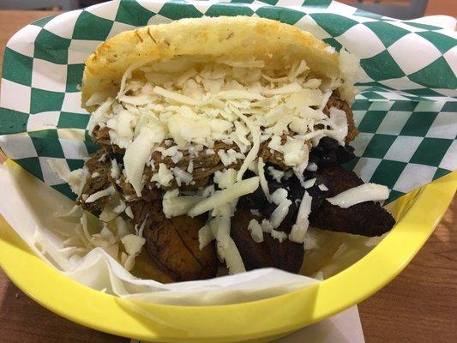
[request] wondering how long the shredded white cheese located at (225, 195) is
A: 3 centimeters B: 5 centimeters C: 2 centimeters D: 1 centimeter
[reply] A
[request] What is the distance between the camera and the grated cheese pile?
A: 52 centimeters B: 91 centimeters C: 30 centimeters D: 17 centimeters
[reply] C
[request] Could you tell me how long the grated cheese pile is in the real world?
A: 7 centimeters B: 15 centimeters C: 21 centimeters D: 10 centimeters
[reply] D
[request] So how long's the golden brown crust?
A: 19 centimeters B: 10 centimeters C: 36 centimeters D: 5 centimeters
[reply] B
